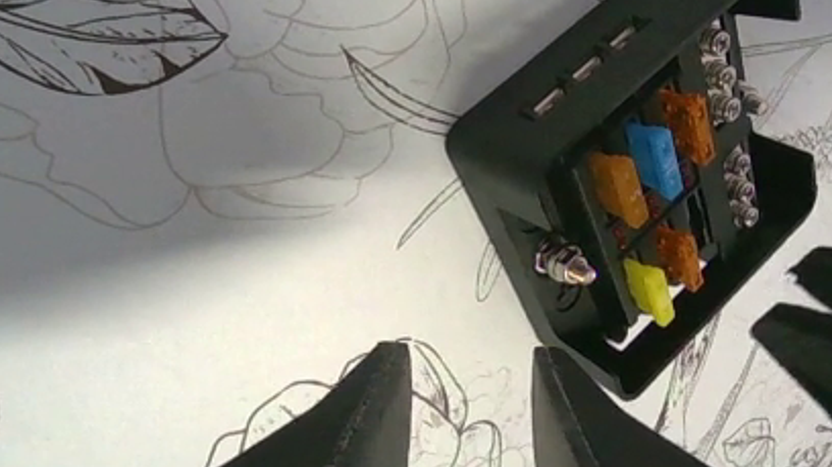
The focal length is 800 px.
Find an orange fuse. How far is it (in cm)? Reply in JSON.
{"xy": [684, 107], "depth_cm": 18.5}
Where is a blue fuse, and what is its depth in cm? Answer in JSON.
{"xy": [651, 143], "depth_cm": 18.0}
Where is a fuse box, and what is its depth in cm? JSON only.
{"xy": [625, 184], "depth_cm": 17.8}
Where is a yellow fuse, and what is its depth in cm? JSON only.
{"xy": [647, 282], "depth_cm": 20.0}
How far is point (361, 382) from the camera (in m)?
0.118
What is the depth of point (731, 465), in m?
0.354
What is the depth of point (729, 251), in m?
0.230
